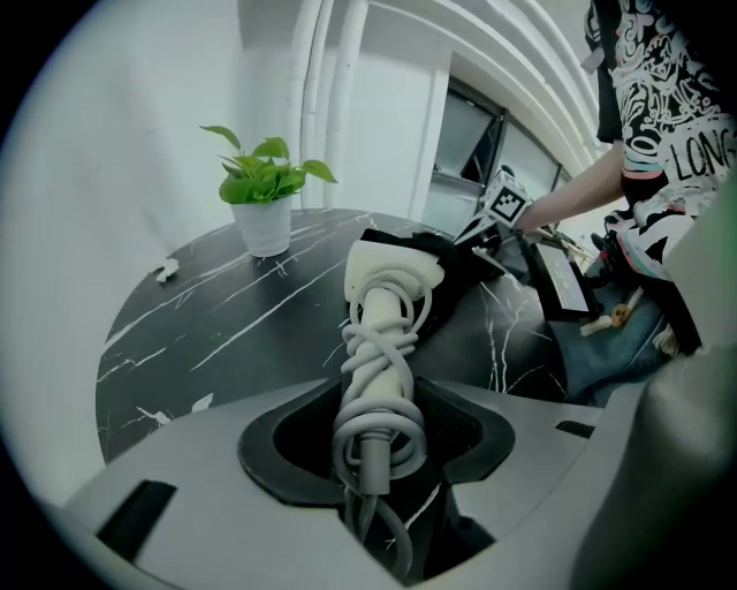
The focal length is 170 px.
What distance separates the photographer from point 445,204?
1496 millimetres

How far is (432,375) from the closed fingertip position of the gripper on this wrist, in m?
0.067

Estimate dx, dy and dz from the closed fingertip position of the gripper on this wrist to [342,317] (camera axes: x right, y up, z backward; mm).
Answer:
(-41, 27, -86)

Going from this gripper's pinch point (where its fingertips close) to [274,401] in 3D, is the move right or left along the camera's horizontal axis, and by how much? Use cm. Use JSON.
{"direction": "left", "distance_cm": 5.5}

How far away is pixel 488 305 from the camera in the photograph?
243 mm

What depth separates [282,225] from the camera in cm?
26.4

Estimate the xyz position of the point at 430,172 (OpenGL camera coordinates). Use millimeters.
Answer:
(377, 794, -967)

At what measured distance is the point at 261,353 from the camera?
0.147 m

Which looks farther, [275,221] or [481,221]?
[481,221]

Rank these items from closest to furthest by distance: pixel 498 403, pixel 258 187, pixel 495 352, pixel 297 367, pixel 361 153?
pixel 498 403 → pixel 297 367 → pixel 495 352 → pixel 258 187 → pixel 361 153

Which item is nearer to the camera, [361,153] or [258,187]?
[258,187]

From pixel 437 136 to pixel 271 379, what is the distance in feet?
4.423

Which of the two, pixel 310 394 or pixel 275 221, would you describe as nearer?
pixel 310 394

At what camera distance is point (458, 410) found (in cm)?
6.6

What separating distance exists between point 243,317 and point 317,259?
155 millimetres

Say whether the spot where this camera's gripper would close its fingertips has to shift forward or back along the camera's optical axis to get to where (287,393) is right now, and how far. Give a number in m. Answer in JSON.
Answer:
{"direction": "back", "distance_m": 0.030}

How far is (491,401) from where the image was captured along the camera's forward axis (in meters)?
0.067

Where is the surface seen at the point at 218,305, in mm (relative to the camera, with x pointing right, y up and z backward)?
(-197, -15, -181)

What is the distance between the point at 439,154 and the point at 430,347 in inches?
75.25

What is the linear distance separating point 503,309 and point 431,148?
113.2cm

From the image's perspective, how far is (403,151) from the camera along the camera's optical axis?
84.0 cm

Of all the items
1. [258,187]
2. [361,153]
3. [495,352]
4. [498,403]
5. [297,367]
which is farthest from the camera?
[361,153]

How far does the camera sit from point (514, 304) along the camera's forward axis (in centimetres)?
25.4

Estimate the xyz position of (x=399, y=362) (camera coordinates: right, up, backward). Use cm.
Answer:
(1.7, -4.2, -10.4)

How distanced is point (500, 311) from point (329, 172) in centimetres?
39.0

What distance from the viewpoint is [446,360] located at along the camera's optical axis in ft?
0.538

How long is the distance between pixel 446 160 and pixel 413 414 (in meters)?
2.044
